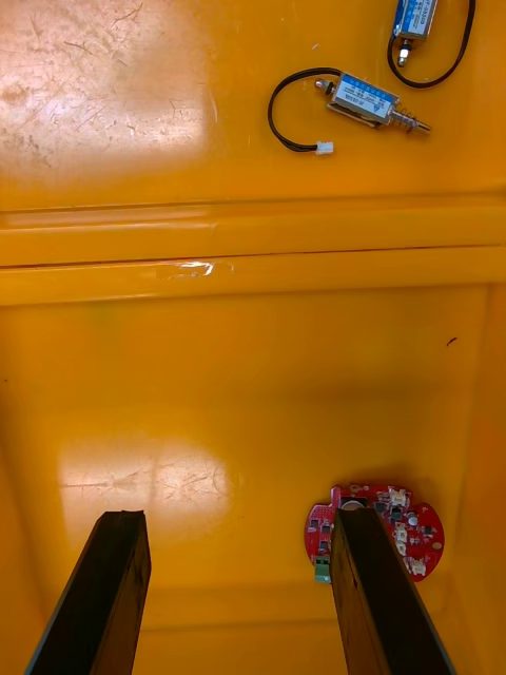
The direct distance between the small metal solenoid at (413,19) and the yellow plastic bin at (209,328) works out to 7.0 inches.
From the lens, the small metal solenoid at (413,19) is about 7.2 inches away.
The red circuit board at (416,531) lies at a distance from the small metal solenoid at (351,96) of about 10.2 inches.
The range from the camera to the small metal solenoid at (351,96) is 7.6 inches.
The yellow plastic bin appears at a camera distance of 9.5 inches.
